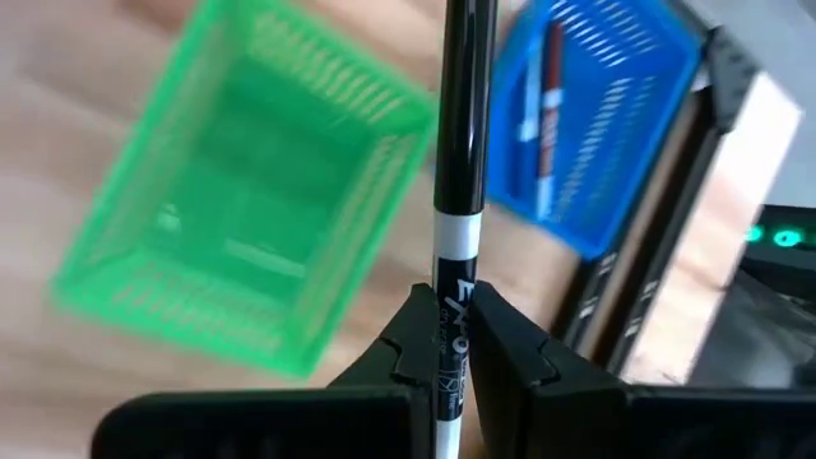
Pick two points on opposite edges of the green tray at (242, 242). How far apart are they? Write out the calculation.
Physical size ≈ 15.6 cm
Edges: (173, 343), (337, 33)
Apparent size = √((337 − 173)² + (343 − 33)²) = 351 px
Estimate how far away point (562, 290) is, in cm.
32.8
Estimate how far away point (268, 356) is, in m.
0.196
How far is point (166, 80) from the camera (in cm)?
15.8
